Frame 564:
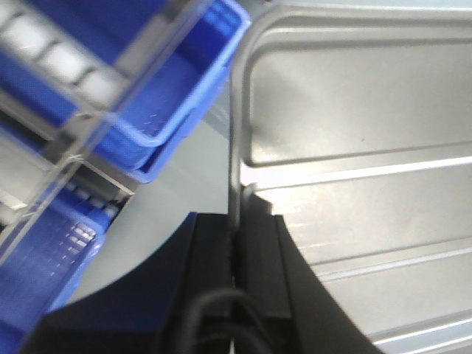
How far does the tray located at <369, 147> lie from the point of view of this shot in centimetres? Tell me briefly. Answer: The camera is 15.6cm from the tray located at <369, 147>.
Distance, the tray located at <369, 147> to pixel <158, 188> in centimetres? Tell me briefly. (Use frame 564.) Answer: approx 97.3cm
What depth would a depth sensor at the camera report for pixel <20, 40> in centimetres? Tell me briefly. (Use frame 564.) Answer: Close to 31.0cm.
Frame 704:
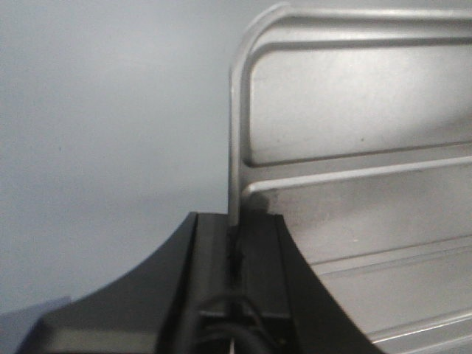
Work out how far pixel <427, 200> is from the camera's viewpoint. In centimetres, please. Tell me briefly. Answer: I'd estimate 15.6cm.
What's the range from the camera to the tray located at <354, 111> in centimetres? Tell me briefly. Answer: Its depth is about 13.5cm.
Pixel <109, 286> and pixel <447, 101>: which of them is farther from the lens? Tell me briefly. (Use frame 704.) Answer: That's pixel <447, 101>.
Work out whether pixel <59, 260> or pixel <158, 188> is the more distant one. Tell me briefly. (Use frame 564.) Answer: Probably pixel <158, 188>.
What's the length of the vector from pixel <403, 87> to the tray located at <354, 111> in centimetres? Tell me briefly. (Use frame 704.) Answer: Straight line: 2.1cm.
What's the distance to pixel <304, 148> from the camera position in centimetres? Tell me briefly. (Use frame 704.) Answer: The depth is 13.4cm.
